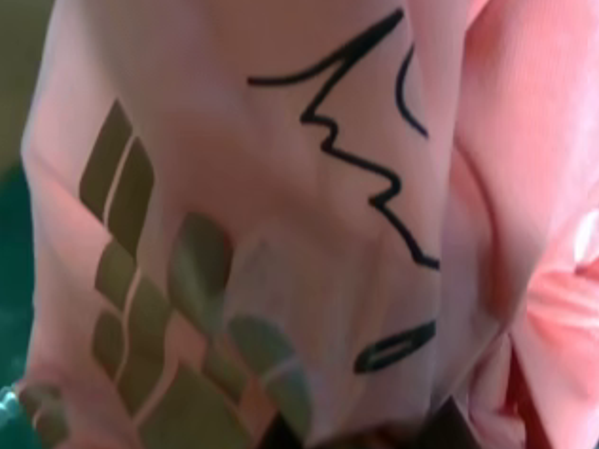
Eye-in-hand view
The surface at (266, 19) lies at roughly 0.073 m from the camera.
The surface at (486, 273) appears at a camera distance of 0.086 m.
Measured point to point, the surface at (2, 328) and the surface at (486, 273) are 0.253 m apart.
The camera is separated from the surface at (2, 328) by 0.282 m.
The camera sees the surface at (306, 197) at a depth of 0.079 m.
